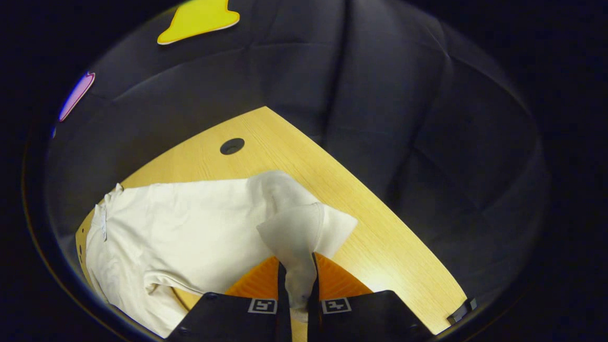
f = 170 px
In this image, the depth of the surface at (210,120) is roughly 15 inches.
The distance from the camera to the surface at (315,146) comes out to 12 inches.
In camera coordinates, the surface at (234,149) has a depth of 13 inches.
The direct distance between the surface at (214,86) and the surface at (210,120) works out to 4 inches.
